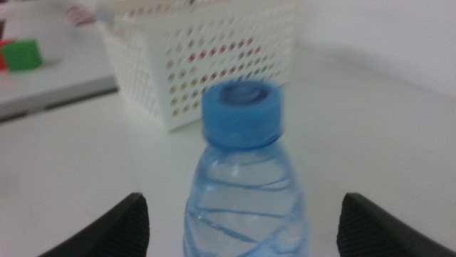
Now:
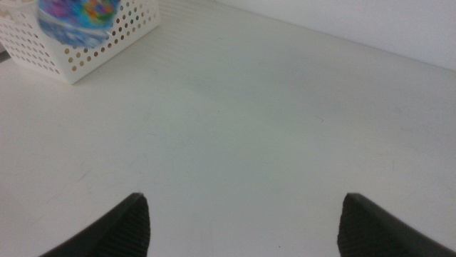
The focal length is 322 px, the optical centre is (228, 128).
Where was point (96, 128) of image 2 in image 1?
[175, 191]
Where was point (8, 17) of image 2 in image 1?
[123, 39]
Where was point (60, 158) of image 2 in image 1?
hidden
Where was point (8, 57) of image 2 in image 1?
[118, 89]
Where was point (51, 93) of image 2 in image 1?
[143, 134]
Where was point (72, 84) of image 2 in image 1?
[169, 132]
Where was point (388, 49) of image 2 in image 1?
out of view
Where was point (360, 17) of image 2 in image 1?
out of view
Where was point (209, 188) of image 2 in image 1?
out of view
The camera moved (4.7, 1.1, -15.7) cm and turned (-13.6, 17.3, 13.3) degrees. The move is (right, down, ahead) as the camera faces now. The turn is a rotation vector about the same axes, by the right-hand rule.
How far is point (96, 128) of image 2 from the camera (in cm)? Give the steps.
Same point in image 1: (175, 191)
Lens distortion: small
With the camera's turn undone = (175, 191) rotated by (13.6, -17.3, -13.3) degrees = (78, 139)
Shift in x = 78 - 96 = -18 px
Pixels from centre = 78 - 228 = -150 px
Depth = (focal length * move right - pixels from centre * move ahead) / shift = (322 * 4.7 - (-150) * (-15.7)) / (-18) = (1513.4 - 2355) / (-18) = -841.6 / (-18) = 46.8 cm
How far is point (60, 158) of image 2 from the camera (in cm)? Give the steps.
Same point in image 1: hidden, so can't triangulate
Depth: about 42.9 cm
